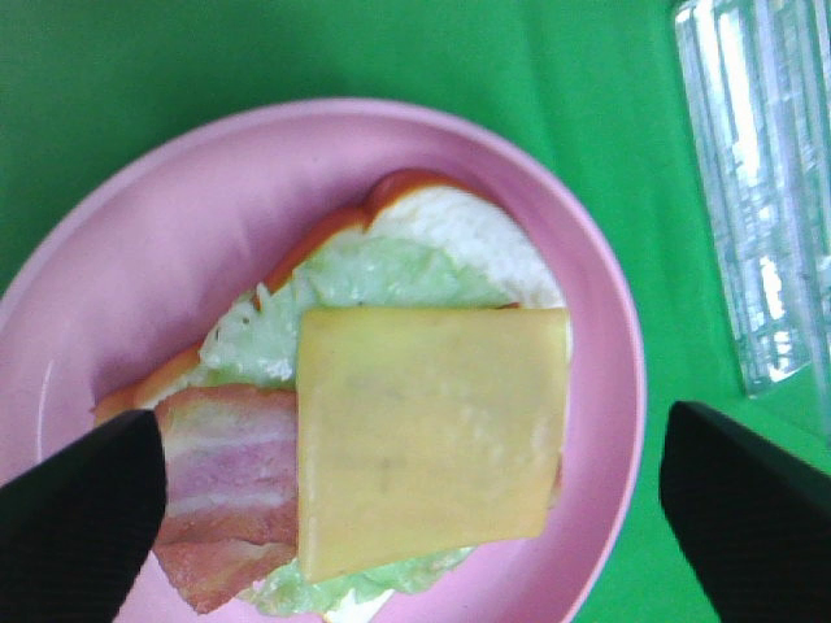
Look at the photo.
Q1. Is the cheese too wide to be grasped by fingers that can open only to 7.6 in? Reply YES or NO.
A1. NO.

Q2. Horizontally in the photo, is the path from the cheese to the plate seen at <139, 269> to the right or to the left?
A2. left

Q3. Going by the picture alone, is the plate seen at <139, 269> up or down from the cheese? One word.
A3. up

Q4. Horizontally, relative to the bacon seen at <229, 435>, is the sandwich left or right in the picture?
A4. right

